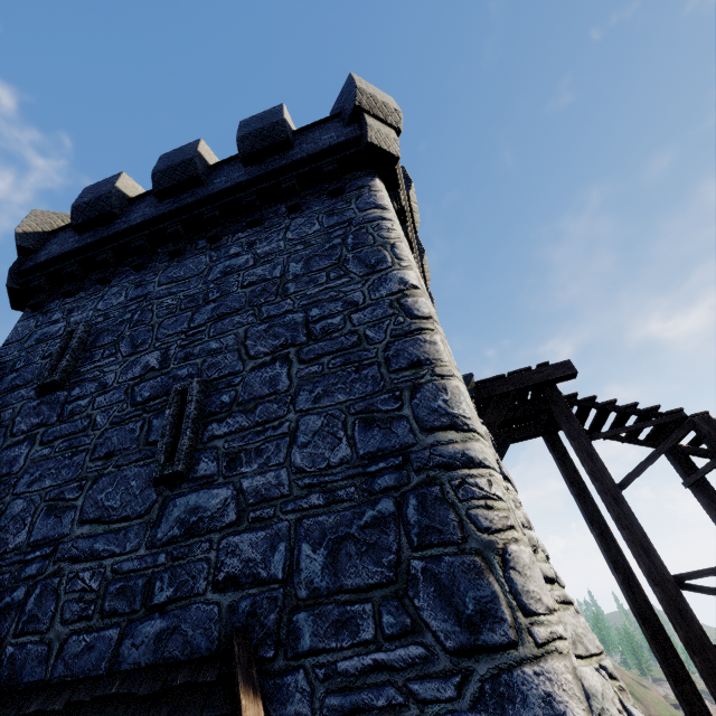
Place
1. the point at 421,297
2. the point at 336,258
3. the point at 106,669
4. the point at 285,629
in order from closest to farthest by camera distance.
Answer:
1. the point at 285,629
2. the point at 106,669
3. the point at 421,297
4. the point at 336,258

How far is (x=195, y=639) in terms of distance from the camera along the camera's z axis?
3543 millimetres

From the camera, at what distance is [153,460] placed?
5031 mm

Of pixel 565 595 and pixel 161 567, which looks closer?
pixel 565 595

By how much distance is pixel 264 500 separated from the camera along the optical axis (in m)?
4.18

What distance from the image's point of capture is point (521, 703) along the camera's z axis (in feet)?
8.68

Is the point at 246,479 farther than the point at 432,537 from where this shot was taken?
Yes

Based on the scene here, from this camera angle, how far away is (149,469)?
496 centimetres

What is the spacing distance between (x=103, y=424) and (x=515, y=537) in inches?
241

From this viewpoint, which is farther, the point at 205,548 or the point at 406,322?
the point at 406,322

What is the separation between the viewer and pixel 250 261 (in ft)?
24.2

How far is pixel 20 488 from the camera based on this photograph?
5.49 m

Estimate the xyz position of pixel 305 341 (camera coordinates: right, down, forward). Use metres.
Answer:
(-0.80, -0.25, 5.52)

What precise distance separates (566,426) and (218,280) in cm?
808

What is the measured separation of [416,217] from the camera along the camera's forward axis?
11.1m

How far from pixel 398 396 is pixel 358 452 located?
848 millimetres

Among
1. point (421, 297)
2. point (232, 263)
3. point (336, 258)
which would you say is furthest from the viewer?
point (232, 263)

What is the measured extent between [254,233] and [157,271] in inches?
98.0

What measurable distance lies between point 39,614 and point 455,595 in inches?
188

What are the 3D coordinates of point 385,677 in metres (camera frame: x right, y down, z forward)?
(0.23, 2.64, 2.96)

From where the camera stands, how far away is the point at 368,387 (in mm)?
4680

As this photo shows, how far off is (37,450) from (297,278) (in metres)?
5.16

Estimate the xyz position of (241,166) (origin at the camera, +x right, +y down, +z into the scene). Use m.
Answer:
(-3.03, -4.97, 9.27)
